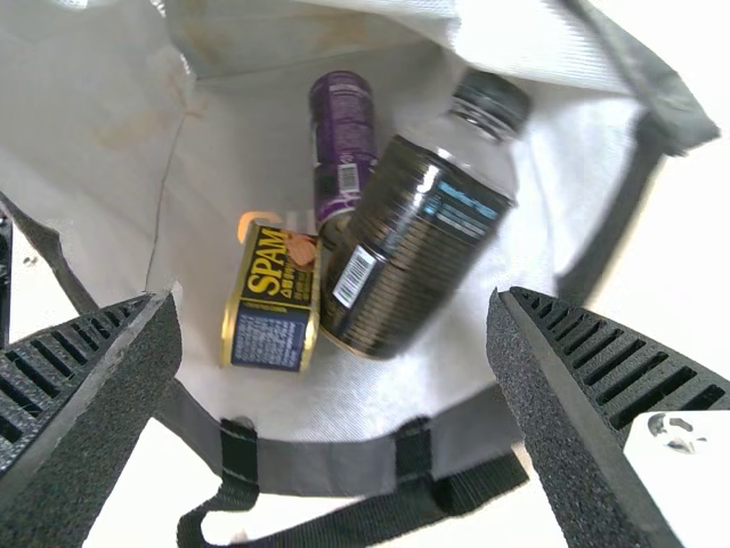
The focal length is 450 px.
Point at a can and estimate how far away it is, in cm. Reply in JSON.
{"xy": [272, 307], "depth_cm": 24.9}
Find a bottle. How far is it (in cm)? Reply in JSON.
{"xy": [439, 193], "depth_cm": 21.5}
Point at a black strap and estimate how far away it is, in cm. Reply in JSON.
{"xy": [422, 501], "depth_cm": 24.3}
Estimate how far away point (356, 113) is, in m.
0.352
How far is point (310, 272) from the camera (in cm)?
27.6
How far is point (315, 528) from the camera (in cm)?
24.9
